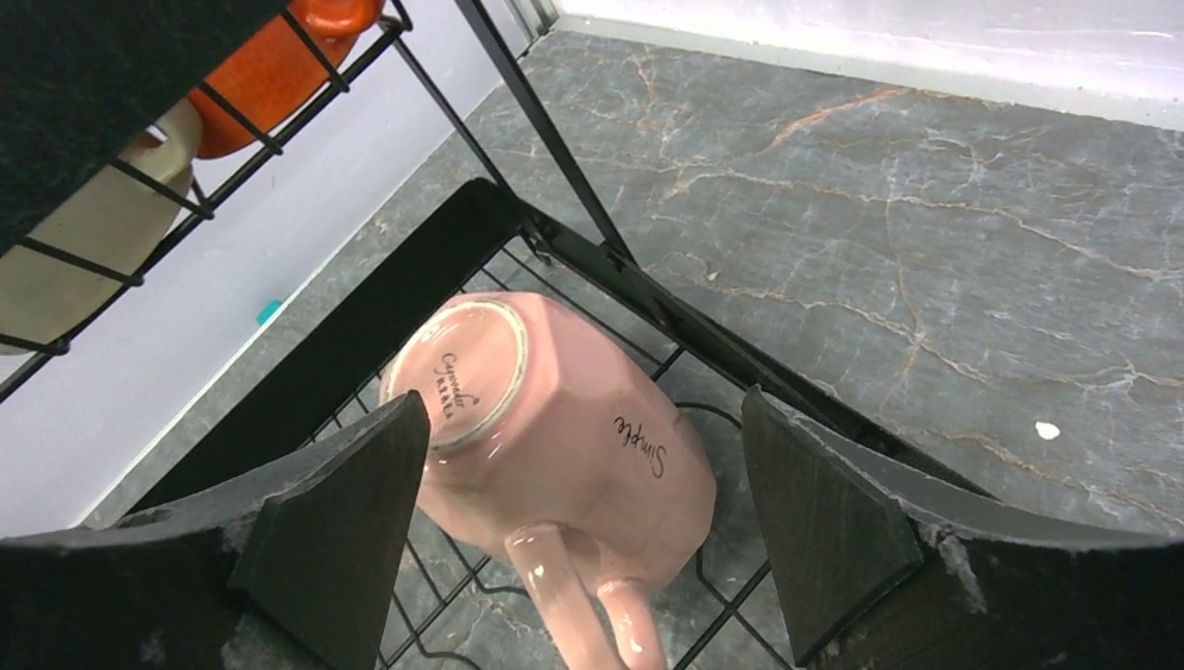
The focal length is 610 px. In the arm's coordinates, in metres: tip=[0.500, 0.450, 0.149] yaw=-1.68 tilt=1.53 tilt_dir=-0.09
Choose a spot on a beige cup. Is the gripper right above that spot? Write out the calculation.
Beige cup: pixel (568, 480)
Where the gripper would land: (600, 425)
Gap right in the picture ≈ -0.012 m
Gap up in the picture ≈ -0.010 m
Picture right, in the arm's axes = (cos(yaw), sin(yaw)) = (cos(-1.68), sin(-1.68)) = (-0.109, -0.994)
Picture up, in the arm's axes = (-sin(yaw), cos(yaw)) = (0.994, -0.109)
Move = gap right * picture right + gap up * picture up = -0.012 * (-0.109, -0.994) + (-0.010) * (0.994, -0.109) = (-0.009, 0.013) m
New position = tip + move = (0.500, 0.450) + (-0.009, 0.013) = (0.491, 0.463) m
Distance to move = sqrt((-0.009)^2 + 0.013^2) = 0.016 m
Lined up (within 0.02 m)? 0.016 < 0.02, so yes
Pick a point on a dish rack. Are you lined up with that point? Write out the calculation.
Dish rack: pixel (486, 244)
Where the gripper would land: (600, 425)
Gap right in the picture ≈ -0.107 m
Gap up in the picture ≈ 0.187 m
Picture right, in the arm's axes = (cos(yaw), sin(yaw)) = (cos(-1.68), sin(-1.68)) = (-0.109, -0.994)
Picture up, in the arm's axes = (-sin(yaw), cos(yaw)) = (0.994, -0.109)
Move = gap right * picture right + gap up * picture up = -0.107 * (-0.109, -0.994) + 0.187 * (0.994, -0.109) = (0.198, 0.086) m
New position = tip + move = (0.500, 0.450) + (0.198, 0.086) = (0.698, 0.536) m
Distance to move = sqrt(0.198^2 + 0.086^2) = 0.216 m
Lined up (within 0.02 m)? 0.216 >= 0.02, so no
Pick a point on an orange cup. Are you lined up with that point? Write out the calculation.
Orange cup: pixel (268, 77)
Where the gripper would land: (600, 425)
Gap right in the picture ≈ -0.049 m
Gap up in the picture ≈ 0.060 m
Picture right, in the arm's axes = (cos(yaw), sin(yaw)) = (cos(-1.68), sin(-1.68)) = (-0.109, -0.994)
Picture up, in the arm's axes = (-sin(yaw), cos(yaw)) = (0.994, -0.109)
Move = gap right * picture right + gap up * picture up = -0.049 * (-0.109, -0.994) + 0.060 * (0.994, -0.109) = (0.065, 0.042) m
New position = tip + move = (0.500, 0.450) + (0.065, 0.042) = (0.565, 0.492) m
Distance to move = sqrt(0.065^2 + 0.042^2) = 0.077 m
Lined up (within 0.02 m)? 0.077 >= 0.02, so no
